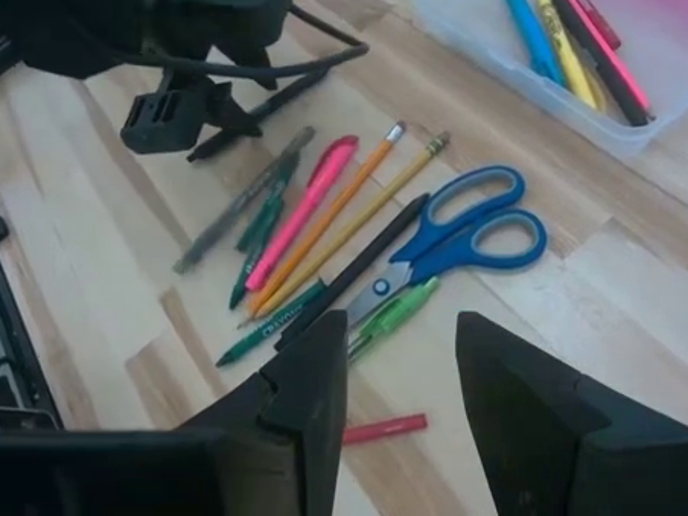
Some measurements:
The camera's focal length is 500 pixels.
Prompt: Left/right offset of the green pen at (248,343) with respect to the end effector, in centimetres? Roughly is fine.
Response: Probably 8 centimetres to the left.

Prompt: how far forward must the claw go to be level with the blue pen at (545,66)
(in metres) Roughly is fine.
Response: Roughly 0.28 metres.

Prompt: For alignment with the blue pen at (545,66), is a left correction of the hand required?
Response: nope

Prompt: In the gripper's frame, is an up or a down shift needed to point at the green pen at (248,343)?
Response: The gripper should go down.

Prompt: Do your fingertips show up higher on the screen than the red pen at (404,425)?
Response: Yep.

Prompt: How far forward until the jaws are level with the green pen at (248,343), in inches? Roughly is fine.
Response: Around 7 inches forward.

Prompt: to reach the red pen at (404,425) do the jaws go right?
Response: yep

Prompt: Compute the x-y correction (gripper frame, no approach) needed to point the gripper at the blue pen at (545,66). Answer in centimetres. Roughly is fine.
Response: Go 12 centimetres to the right and 5 centimetres up.

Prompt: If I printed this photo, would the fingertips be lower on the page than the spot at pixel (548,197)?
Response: Yep.

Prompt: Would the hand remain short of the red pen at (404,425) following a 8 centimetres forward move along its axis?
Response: yep

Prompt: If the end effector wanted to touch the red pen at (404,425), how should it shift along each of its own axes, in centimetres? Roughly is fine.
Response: The fingertips will meet the red pen at (404,425) after a gripper-frame move of 2 centimetres to the right, 14 centimetres down and 13 centimetres forward.

